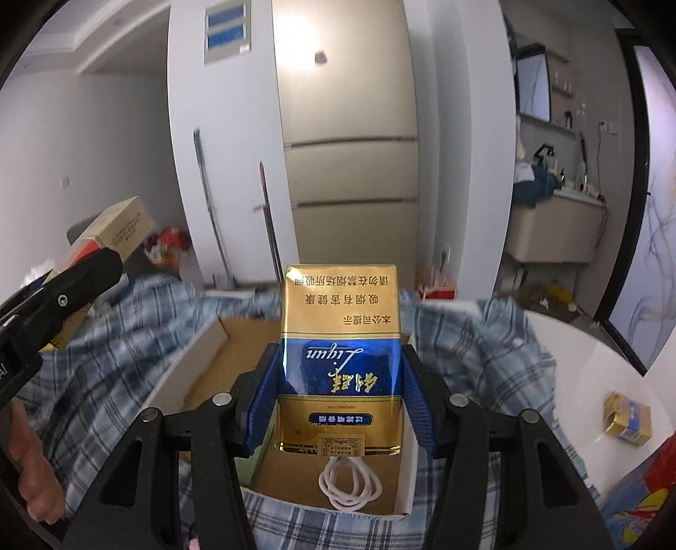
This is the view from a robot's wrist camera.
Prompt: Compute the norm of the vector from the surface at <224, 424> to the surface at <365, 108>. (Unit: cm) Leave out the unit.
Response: 102

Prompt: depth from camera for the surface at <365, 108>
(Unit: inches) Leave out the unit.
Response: 32

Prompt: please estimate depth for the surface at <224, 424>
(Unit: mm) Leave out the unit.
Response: 66

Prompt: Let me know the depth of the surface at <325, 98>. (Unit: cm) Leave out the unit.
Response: 79

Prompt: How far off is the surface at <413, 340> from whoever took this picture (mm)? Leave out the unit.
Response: 251

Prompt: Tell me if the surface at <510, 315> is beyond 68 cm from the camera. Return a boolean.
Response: False

